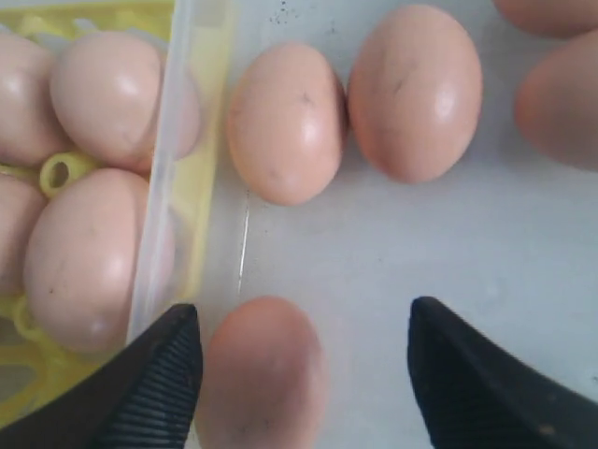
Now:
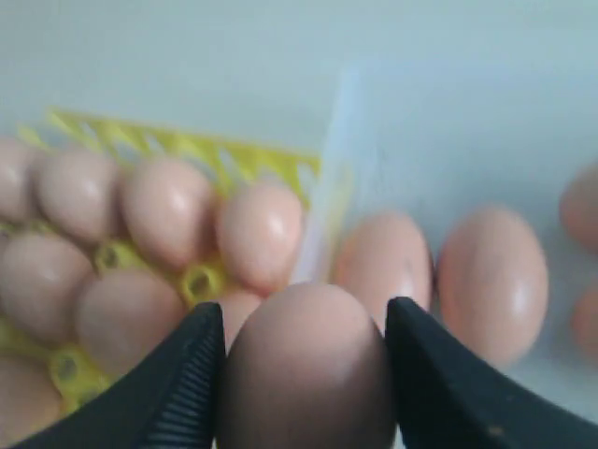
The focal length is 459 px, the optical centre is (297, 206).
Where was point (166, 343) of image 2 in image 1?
on the gripper
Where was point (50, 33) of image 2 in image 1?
out of view
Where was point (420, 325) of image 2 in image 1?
on the gripper
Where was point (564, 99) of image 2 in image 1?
out of view
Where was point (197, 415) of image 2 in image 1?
on the gripper
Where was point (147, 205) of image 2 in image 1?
out of view
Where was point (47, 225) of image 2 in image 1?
out of view
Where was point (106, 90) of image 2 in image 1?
out of view
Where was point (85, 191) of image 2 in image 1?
out of view
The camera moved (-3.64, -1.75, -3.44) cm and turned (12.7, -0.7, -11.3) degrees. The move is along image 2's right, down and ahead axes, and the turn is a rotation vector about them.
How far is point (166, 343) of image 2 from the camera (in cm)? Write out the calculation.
In image 1: it moves with the camera, so can't triangulate
Depth ≈ 9.4 cm
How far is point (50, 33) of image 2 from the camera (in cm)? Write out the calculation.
In image 1: out of view, so can't triangulate
Depth ≈ 34.2 cm
